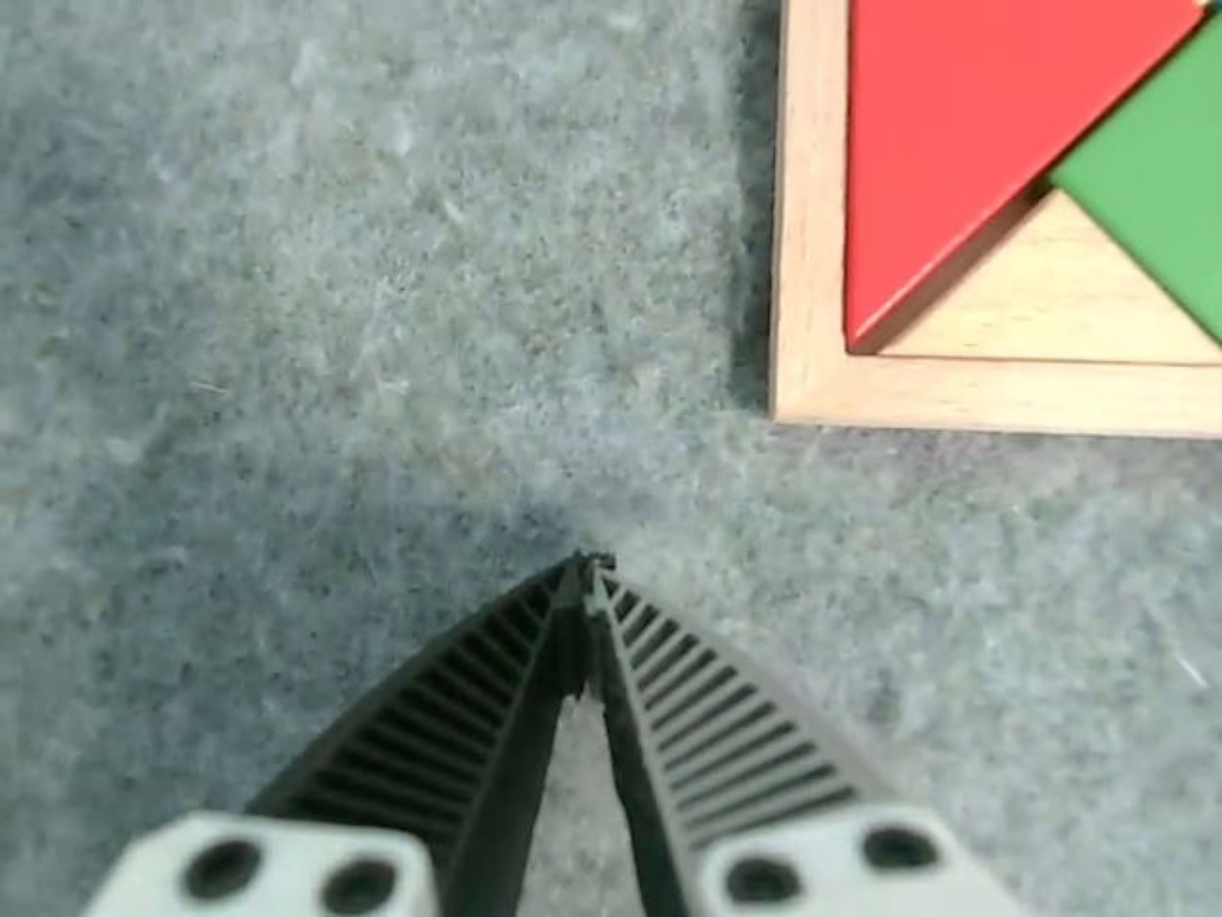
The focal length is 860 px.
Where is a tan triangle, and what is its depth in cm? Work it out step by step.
Position in the image: (1054, 295)
Endpoints: (1052, 359), (1056, 191)
Span in pixels = sqrt((1056 - 1052)^2 + (359 - 191)^2) = 168 px
True span: about 2.6 cm
Distance from the camera = focal length * true span / span in pixels = 860 * 2.6 / 168 = 13.3 cm
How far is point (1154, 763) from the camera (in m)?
0.128
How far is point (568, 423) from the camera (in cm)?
13.6
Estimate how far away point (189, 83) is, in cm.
14.3
